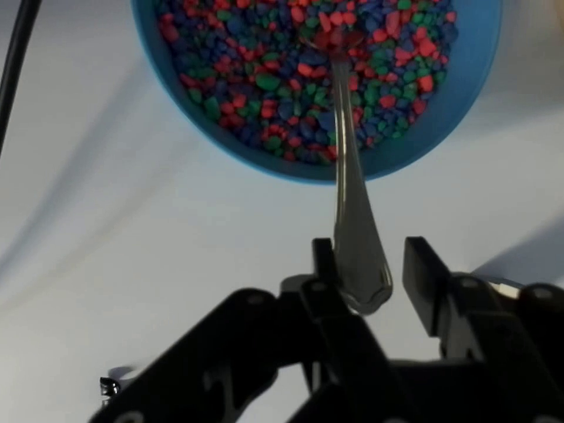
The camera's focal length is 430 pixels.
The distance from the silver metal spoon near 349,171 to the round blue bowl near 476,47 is 4 inches.
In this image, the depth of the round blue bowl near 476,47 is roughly 9 inches.
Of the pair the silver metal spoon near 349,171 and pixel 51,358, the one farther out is pixel 51,358.
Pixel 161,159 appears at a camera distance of 10 inches.
